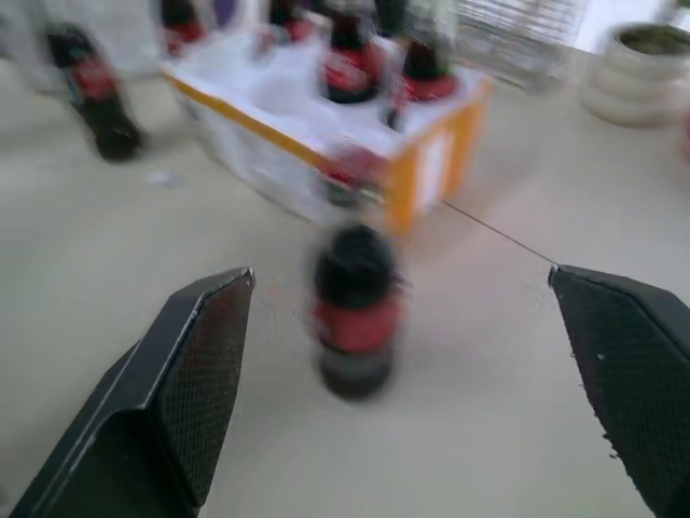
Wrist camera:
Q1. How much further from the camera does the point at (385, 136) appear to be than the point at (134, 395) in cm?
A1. 25.9 cm

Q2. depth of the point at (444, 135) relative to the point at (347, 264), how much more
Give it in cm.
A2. 15.2 cm

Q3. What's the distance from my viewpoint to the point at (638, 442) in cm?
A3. 7.0 cm

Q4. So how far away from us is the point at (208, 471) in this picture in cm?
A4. 7.1 cm

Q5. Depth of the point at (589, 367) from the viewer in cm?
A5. 8.5 cm

